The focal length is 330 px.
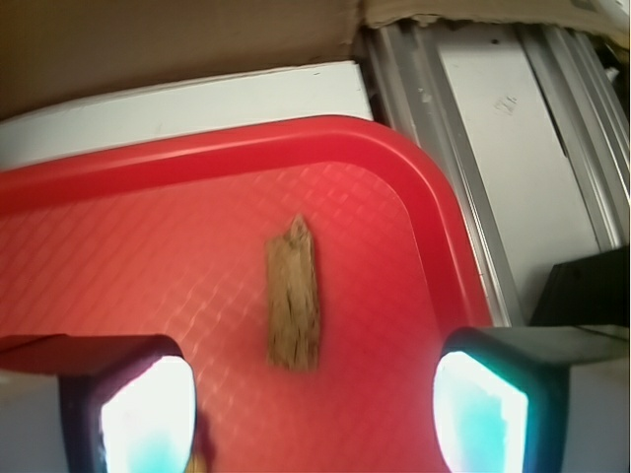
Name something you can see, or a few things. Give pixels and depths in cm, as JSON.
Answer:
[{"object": "tray", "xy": [129, 247], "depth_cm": 14.7}, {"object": "wood chip", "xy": [294, 297], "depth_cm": 13.4}]

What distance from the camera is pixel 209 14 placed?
0.155m

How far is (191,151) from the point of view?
0.147 meters

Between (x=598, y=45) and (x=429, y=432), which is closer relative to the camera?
(x=429, y=432)

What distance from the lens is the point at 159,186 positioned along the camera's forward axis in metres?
0.154

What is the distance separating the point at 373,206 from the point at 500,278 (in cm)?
6.9

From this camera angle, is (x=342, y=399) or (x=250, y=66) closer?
(x=342, y=399)

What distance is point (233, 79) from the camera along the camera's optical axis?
0.582ft

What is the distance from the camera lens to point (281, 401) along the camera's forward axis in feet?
0.442

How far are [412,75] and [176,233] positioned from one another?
0.487ft

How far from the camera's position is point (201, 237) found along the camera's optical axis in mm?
149

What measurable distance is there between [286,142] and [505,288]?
12.4 cm

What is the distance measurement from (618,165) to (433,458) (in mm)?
193

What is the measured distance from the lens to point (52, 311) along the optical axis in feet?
0.458

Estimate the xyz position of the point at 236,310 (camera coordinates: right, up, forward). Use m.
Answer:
(-0.028, -0.030, 0.142)

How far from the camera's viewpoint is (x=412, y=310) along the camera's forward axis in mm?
146

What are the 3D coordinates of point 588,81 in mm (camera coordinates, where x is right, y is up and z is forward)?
(180, 100, 181)

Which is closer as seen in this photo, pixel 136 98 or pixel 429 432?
pixel 429 432
